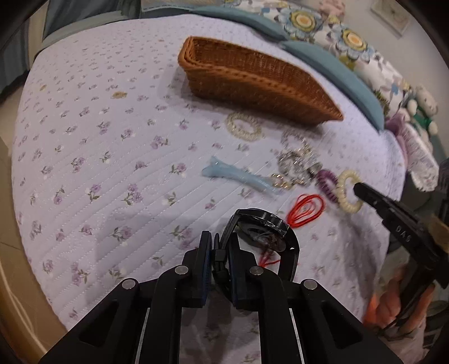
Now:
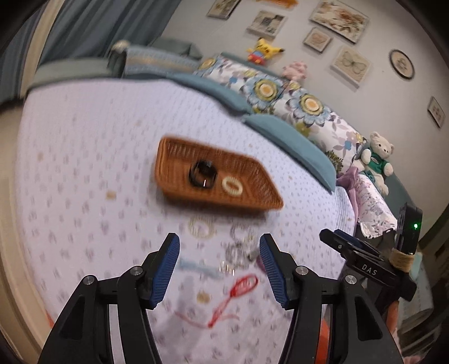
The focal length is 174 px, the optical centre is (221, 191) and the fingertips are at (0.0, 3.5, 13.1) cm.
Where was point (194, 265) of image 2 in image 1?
[233, 172]
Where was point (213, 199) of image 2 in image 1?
[261, 85]
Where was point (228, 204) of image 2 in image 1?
[279, 100]
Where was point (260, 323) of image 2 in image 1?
[324, 272]
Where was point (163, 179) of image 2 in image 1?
[190, 60]
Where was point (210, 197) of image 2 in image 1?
[256, 83]
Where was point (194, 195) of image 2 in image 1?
[235, 76]
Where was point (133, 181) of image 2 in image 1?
[151, 81]
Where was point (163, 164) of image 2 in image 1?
[190, 52]
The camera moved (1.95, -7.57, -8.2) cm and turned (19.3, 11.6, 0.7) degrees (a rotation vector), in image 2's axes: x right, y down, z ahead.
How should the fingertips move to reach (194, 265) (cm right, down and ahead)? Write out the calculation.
In image 1: (233, 172)
Lens distortion: too large to triangulate
Estimated depth ≈ 25.1 cm
Right of the camera ≈ -4.2 cm
Down from the camera ≈ 11.6 cm
From the fingertips = (right, down, depth) - fingertips = (-4.2, 11.6, 25.1) - (0.0, 3.5, 13.1) = (-4.2, 8.1, 12.0) cm
Is that point where the fingertips would close? no
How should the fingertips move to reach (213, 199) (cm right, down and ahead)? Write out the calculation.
In image 1: (261, 85)
Lens distortion: too large to triangulate
Estimated depth ≈ 30.3 cm
Right of the camera = (x - centre x) × depth / focal length = (213 - 221) × 30.3 / 174 = -1.4 cm
Down from the camera = (y - centre y) × depth / focal length = (199 - 191) × 30.3 / 174 = 1.4 cm
From the fingertips = (right, down, depth) - fingertips = (-1.4, 1.4, 30.3) - (0.0, 3.5, 13.1) = (-1.4, -2.1, 17.2) cm
Is that point where the fingertips would close? no
